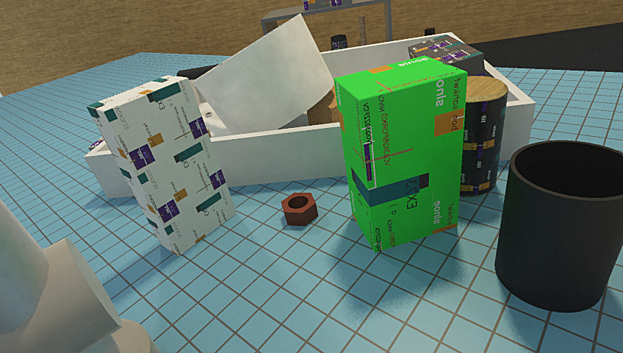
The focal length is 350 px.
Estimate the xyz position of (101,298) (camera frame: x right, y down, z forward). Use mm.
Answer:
(-138, 80, 232)

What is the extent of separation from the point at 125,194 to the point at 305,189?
285 millimetres

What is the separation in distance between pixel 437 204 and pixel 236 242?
0.225 meters

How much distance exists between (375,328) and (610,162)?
0.708 ft

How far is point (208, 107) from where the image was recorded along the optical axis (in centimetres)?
82.9

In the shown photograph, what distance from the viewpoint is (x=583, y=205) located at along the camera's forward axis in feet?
0.719

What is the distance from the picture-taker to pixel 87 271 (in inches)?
9.57

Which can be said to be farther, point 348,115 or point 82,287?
point 348,115

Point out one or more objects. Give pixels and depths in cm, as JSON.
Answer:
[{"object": "pot", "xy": [266, 80], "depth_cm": 48.4}, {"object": "nut", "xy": [300, 214], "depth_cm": 40.1}, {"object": "box", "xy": [403, 148], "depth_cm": 30.2}]

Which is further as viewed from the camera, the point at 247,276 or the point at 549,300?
the point at 247,276

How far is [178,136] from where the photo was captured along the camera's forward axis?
1.205 feet

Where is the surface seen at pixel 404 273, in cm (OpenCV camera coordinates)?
(8.7, 9.1, 32.9)

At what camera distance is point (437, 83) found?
27.9 centimetres

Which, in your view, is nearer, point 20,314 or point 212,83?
point 20,314

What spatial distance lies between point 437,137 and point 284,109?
255 mm

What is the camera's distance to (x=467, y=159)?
0.374 m

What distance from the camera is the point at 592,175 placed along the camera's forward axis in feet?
0.895

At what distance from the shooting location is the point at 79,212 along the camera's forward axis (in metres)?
0.525
